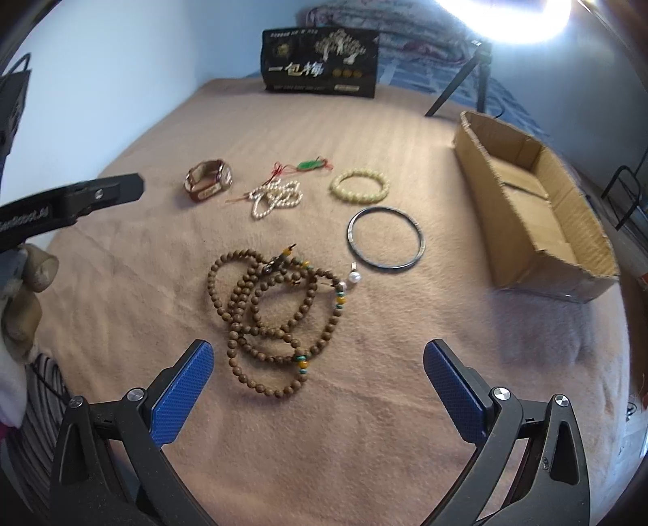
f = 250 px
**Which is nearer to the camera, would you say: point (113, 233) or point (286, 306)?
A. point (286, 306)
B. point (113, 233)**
A

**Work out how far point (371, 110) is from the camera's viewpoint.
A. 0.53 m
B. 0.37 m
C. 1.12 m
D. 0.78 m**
B

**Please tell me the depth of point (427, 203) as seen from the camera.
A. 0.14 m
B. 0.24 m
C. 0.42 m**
B

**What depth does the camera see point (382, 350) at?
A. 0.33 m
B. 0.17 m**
B

